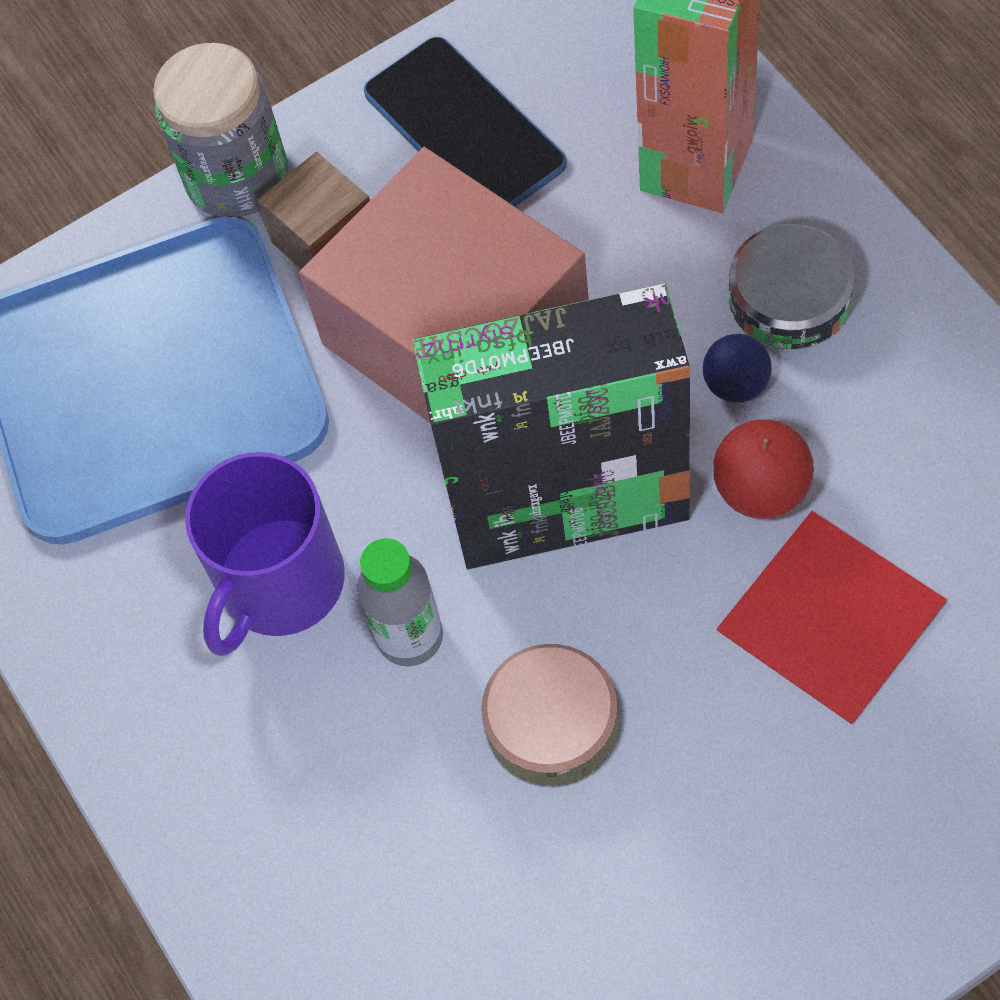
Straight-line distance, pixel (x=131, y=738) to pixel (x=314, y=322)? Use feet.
~1.1 feet.
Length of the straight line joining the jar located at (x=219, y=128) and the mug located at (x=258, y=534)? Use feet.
~0.9 feet.
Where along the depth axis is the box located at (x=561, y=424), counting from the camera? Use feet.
~3.8 feet.
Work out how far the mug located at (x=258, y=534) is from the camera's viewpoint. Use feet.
~4.4 feet.
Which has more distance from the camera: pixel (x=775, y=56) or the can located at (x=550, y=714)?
Pixel (x=775, y=56).
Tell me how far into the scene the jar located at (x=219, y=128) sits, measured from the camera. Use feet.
~4.5 feet.
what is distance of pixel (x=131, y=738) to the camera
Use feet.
~4.2 feet.
